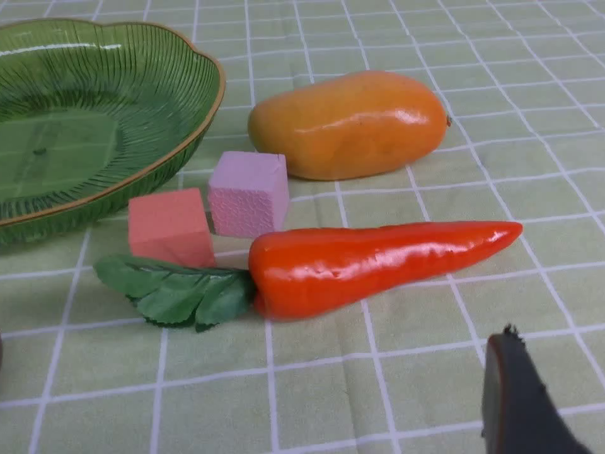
> Estimate depth: the point at 334,102.
(1) 0.34 meters
(2) 0.19 meters
(1) 0.34 meters
> Distance of the shiny orange-red toy carrot @ 372,265 from the lens?
(1) 0.27 meters
(2) 0.13 meters
(3) 0.06 meters
(4) 0.03 meters
(1) 0.27 meters
> Work out how far the pink foam cube @ 167,227 is from the shiny orange-red toy carrot @ 372,265.
(1) 0.31 meters
(2) 0.18 meters
(3) 0.06 meters
(4) 0.10 meters
(4) 0.10 meters
> The point at 474,329 — depth?
(1) 0.27 meters
(2) 0.14 meters
(3) 0.52 meters
(4) 0.08 meters
(1) 0.27 meters
> which one is more distant the pink foam cube @ 167,227 or the orange-yellow oval toy mango @ 346,123
(1) the pink foam cube
(2) the orange-yellow oval toy mango
(2) the orange-yellow oval toy mango
> If I'm looking through this camera, how far away is the point at 222,162?
(1) 0.19 meters
(2) 0.55 meters
(3) 0.32 meters
(4) 0.11 meters
(3) 0.32 meters
